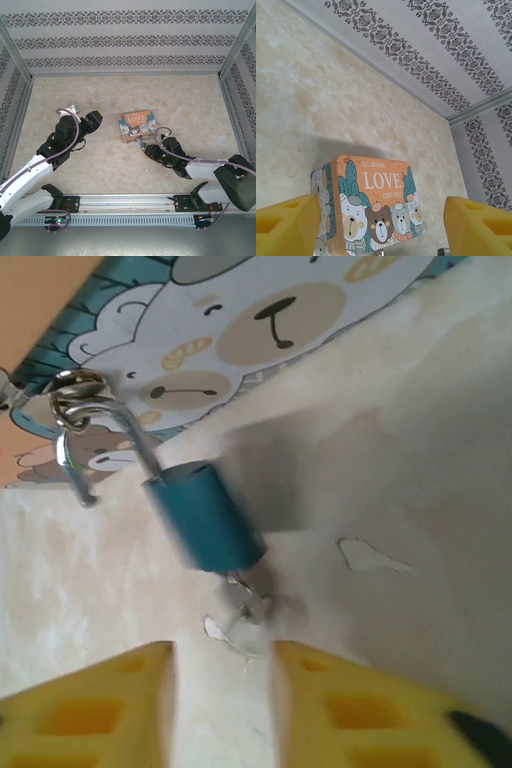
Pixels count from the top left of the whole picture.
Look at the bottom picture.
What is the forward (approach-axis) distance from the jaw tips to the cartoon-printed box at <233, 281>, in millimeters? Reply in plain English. Depth-wise, along the approach, the cartoon-printed box at <233, 281> lies in front of the fingers by 19 mm.
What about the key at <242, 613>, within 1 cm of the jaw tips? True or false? False.
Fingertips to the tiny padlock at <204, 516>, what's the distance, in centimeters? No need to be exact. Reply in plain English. Measured from the fingertips, the tiny padlock at <204, 516> is 3 cm away.
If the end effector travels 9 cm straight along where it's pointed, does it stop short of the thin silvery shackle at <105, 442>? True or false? False.
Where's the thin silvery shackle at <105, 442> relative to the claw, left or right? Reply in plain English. To bring the tool in line with the thin silvery shackle at <105, 442>, nudge it left.
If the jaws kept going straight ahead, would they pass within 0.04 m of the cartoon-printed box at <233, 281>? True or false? False.
